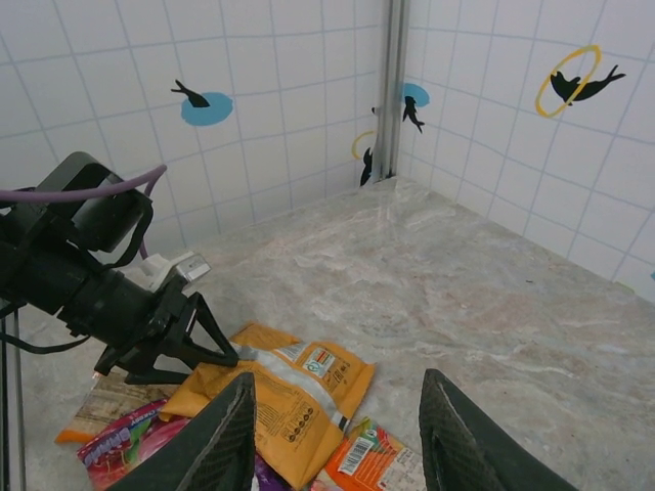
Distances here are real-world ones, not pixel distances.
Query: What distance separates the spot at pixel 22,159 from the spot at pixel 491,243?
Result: around 687 millimeters
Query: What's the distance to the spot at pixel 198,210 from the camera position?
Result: around 703 millimeters
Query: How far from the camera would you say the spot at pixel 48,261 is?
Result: around 303 millimeters
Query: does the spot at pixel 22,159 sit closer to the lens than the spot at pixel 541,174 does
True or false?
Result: true
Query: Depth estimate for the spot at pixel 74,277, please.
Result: around 315 millimeters
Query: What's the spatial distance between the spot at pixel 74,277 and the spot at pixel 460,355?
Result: around 396 millimeters
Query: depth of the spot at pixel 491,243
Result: around 645 millimeters
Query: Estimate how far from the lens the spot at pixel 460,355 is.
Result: around 463 millimeters
